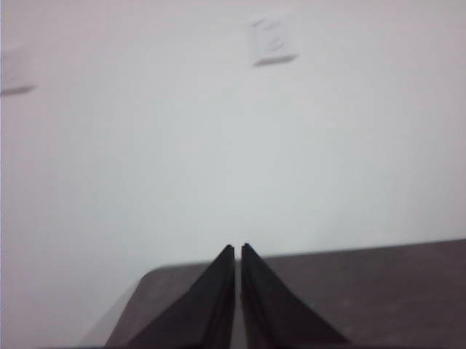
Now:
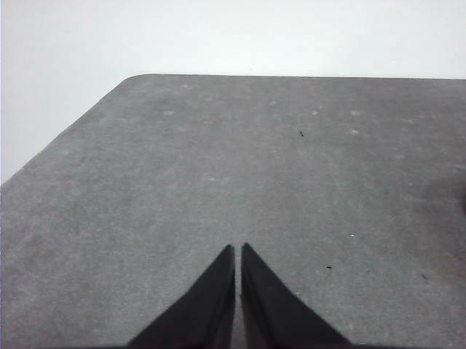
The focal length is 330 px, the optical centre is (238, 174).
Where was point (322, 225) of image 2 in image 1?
out of view
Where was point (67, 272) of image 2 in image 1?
out of view
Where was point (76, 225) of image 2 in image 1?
out of view
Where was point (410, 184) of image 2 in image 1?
out of view
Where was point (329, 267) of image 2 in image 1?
out of view
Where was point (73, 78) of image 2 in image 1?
[94, 282]
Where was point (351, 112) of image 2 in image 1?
[340, 304]
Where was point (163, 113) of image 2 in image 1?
hidden
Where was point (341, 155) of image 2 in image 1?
out of view
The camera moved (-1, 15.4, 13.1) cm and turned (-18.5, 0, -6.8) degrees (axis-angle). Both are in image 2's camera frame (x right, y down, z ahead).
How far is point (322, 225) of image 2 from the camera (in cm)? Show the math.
Same point in image 1: out of view, so can't triangulate
Depth ≈ 30.8 cm
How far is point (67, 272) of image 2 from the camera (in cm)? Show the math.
Same point in image 1: out of view, so can't triangulate
Depth ≈ 26.2 cm
